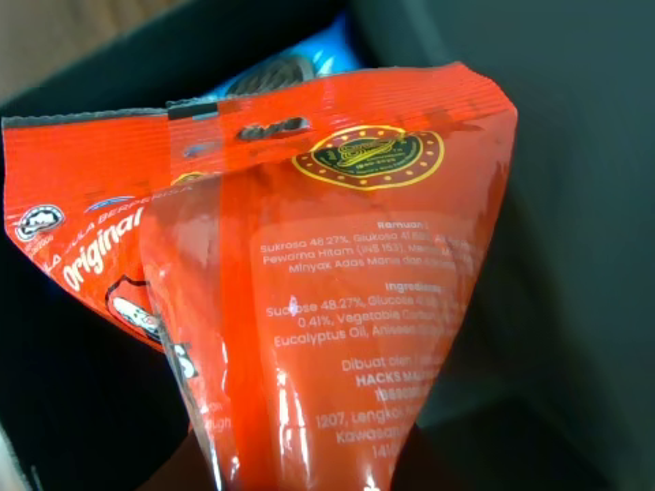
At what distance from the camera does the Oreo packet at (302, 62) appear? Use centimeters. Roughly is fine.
16
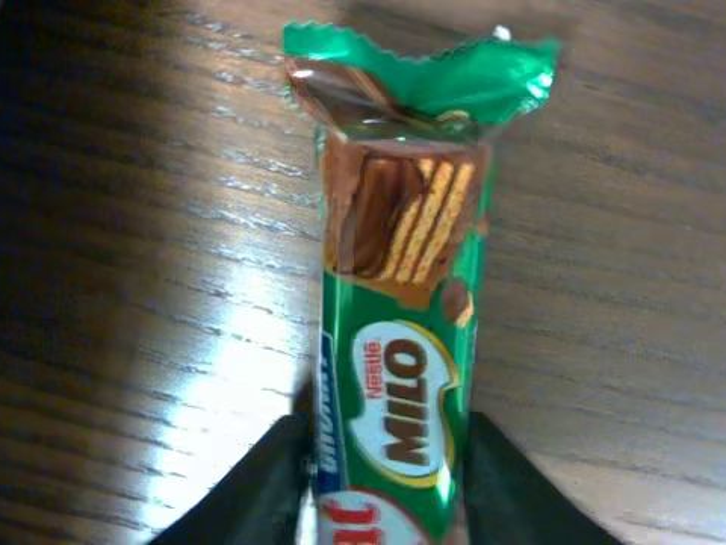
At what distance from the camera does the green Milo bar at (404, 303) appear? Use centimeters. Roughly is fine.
7
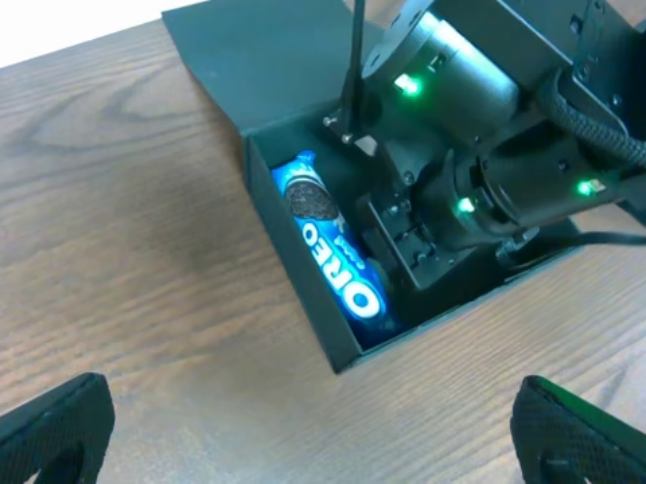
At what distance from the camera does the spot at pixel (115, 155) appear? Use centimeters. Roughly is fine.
39
